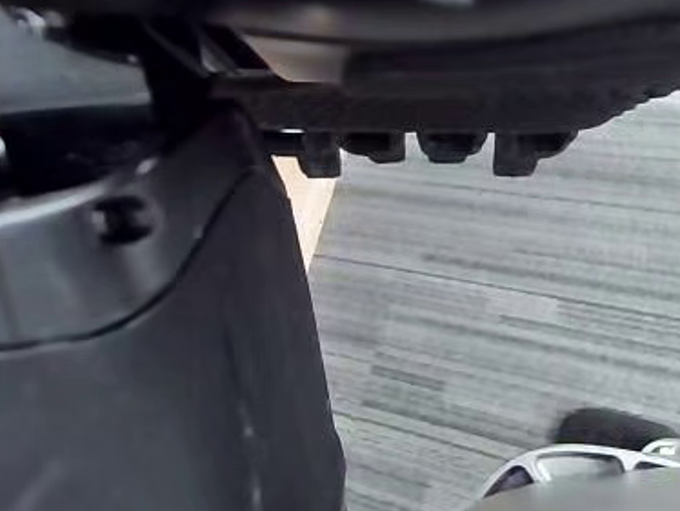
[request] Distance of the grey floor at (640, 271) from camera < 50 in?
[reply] yes
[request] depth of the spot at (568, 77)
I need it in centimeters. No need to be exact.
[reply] ~6 cm
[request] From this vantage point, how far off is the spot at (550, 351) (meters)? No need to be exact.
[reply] ~0.57 m
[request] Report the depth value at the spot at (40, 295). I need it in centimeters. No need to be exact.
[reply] ~5 cm
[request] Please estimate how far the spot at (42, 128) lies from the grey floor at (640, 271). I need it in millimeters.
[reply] ~610 mm
